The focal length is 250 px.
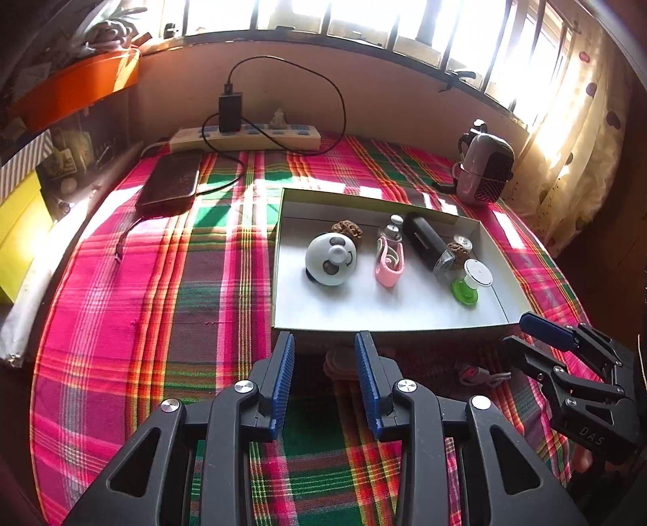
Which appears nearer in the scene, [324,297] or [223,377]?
[223,377]

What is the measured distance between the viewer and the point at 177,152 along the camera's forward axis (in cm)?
31.0

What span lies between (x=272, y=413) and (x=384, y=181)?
1.166 ft

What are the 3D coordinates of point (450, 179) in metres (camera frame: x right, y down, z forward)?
(0.260, -0.196, 0.438)

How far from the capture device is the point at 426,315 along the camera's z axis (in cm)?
19.9

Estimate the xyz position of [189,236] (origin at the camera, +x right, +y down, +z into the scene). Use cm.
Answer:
(-12.7, -3.6, 21.1)

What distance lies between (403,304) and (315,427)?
0.402 feet

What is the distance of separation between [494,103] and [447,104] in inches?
6.59

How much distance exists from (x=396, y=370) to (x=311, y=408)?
7.6 centimetres

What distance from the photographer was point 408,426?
0.064m

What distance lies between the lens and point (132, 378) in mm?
121

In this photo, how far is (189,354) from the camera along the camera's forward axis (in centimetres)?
14.5

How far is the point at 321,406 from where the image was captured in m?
0.140

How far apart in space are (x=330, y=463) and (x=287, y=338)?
0.085 m

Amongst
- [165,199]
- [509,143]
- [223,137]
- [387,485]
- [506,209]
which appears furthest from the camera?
[509,143]

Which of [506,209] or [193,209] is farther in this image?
[506,209]

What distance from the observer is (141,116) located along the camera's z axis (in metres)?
0.333

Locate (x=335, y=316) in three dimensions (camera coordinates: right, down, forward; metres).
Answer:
(0.009, 0.030, 0.183)

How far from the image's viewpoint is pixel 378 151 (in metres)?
0.446

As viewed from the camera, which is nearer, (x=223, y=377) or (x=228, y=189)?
(x=223, y=377)

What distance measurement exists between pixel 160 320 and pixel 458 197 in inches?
17.85

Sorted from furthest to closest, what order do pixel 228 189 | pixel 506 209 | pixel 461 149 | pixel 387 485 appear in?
1. pixel 506 209
2. pixel 461 149
3. pixel 228 189
4. pixel 387 485

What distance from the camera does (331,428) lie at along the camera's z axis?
13.2cm
